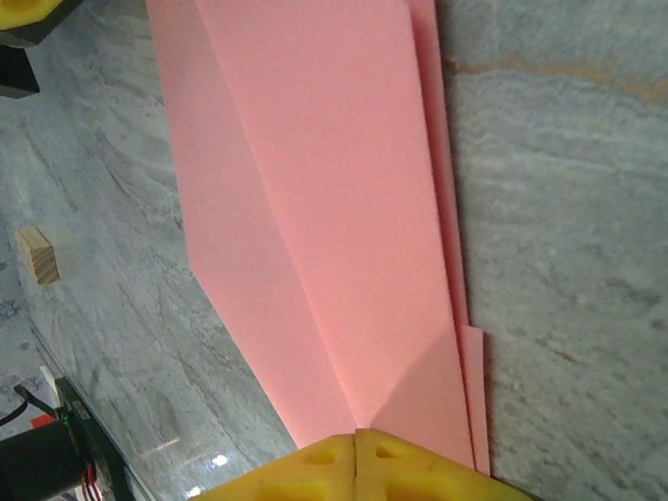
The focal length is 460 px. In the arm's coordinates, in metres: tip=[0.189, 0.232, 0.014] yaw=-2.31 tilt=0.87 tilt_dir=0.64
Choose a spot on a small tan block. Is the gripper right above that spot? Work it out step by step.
Small tan block: pixel (35, 246)
Where the gripper would land: (368, 448)
Gap right in the picture ≈ -0.341 m
Gap up in the picture ≈ -0.005 m, after correcting for the viewing angle (in raw pixels, the point is above the landing spot)
Picture right, in the arm's axes = (cos(yaw), sin(yaw)) = (cos(-2.31), sin(-2.31)) = (-0.674, -0.739)
Picture up, in the arm's axes = (-sin(yaw), cos(yaw)) = (0.739, -0.674)
Move = gap right × picture right + gap up × picture up = -0.341 × (-0.674, -0.739) + (-0.005) × (0.739, -0.674) = (0.226, 0.255) m
Goal = tip + move = (0.189, 0.232) + (0.226, 0.255) = (0.415, 0.487) m
Distance to move = √(0.226² + 0.255²) = 0.341 m
Lined up (within 0.02 m)? 0.341 ≥ 0.02, so no
